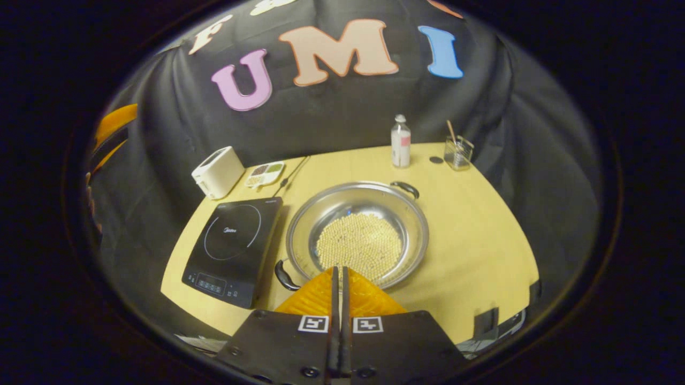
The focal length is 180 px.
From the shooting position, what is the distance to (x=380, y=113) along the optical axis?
0.563 m

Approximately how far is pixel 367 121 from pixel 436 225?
48.5 centimetres

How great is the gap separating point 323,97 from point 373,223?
51.5 cm

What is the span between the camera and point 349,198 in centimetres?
42.0

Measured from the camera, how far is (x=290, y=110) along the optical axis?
21.96 inches

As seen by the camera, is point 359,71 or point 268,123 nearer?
point 359,71

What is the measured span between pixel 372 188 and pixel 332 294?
0.320 metres

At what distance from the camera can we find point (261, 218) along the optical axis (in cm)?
41.0

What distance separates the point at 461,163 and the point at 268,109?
0.735 m

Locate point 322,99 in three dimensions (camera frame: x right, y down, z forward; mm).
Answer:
(-76, -401, 525)

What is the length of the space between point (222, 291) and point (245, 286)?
7.0 cm

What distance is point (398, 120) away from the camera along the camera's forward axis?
0.446m

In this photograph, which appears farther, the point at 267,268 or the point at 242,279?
the point at 267,268

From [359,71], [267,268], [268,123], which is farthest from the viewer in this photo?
[268,123]

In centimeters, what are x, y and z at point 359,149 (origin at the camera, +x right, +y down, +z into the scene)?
(6.7, -22.5, 69.4)

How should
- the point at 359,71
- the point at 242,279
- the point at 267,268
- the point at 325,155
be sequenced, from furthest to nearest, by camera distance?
the point at 325,155 → the point at 359,71 → the point at 267,268 → the point at 242,279

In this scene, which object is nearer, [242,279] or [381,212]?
[242,279]

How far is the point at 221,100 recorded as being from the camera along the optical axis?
446mm

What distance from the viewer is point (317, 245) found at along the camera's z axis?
14.87 inches

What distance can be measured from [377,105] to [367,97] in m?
0.049

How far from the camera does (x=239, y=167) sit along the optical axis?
26.51 inches

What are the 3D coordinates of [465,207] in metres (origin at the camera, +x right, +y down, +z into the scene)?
(0.327, 0.034, 0.375)

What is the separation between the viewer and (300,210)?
38.1 cm
